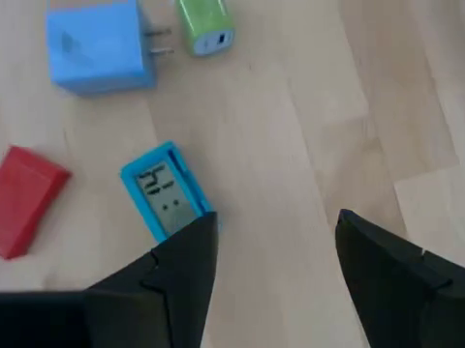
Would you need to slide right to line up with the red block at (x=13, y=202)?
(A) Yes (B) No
B

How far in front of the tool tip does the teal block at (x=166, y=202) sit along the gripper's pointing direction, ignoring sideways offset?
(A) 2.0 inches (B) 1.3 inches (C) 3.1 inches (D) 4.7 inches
C

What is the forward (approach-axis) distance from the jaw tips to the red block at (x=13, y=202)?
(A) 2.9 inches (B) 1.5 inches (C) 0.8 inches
A

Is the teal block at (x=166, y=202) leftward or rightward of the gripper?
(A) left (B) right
A

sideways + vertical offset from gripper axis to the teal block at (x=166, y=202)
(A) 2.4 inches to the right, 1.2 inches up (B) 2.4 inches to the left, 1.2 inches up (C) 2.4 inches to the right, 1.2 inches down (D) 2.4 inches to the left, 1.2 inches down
D

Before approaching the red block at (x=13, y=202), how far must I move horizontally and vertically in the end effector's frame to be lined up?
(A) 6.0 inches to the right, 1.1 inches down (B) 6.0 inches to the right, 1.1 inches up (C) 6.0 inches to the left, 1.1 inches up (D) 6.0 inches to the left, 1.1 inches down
D

